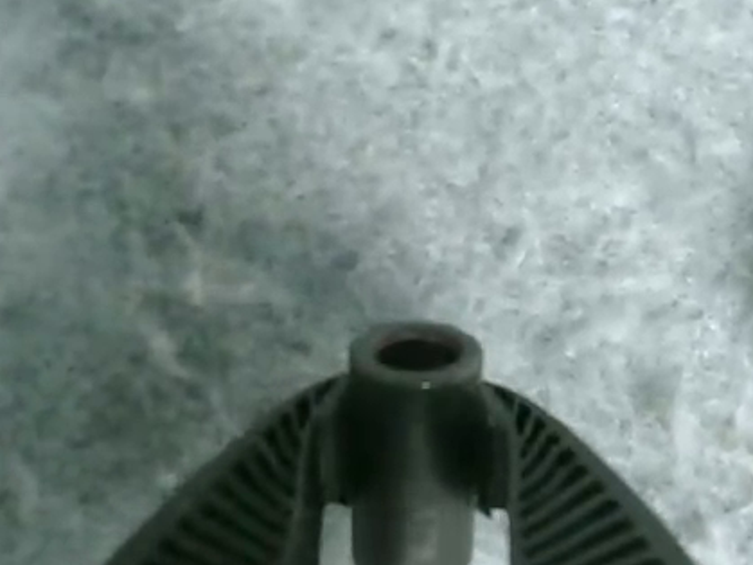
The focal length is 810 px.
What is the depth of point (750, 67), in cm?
20.3
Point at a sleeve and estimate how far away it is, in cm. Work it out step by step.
Location: (412, 484)
Edges: (326, 457), (507, 457)
Span in pixels = 507 - 326 = 181 px
True span: about 2.5 cm
Distance from the camera = focal length * true span / span in pixels = 810 * 2.5 / 181 = 11.2 cm
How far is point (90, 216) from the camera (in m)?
0.15
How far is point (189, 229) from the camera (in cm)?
15.1
